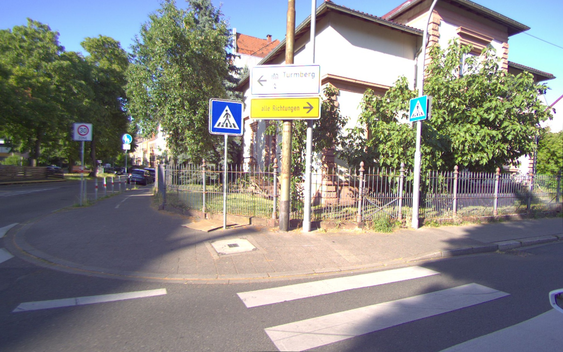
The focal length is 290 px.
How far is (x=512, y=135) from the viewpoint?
9684 mm

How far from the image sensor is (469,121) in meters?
10.3

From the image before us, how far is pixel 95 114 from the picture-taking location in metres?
29.4

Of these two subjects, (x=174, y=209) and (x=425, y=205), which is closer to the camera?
(x=174, y=209)

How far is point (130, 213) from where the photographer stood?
8829 mm

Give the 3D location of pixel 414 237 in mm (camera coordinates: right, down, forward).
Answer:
(3114, 1350, 6878)

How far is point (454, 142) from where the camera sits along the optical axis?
29.4ft

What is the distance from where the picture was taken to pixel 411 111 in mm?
8017

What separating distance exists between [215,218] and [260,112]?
297 centimetres

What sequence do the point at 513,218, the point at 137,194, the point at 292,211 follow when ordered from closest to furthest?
the point at 292,211, the point at 513,218, the point at 137,194

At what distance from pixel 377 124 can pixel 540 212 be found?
7252 millimetres

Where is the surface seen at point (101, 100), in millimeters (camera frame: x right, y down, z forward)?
(-22125, -9056, 35025)

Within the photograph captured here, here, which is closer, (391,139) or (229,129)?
(229,129)

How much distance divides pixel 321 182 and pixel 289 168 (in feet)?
13.1

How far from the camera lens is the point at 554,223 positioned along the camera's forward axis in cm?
948

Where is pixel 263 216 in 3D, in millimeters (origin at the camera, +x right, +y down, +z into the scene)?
(-517, 934, 7339)

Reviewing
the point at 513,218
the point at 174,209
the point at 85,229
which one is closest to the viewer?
the point at 85,229

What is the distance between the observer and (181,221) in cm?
770

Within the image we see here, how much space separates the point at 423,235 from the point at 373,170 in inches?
103

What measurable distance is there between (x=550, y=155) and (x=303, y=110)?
68.9 ft

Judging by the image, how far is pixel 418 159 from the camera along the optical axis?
8708 mm

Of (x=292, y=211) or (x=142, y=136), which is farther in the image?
(x=142, y=136)

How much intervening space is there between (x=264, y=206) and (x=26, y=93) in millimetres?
23069
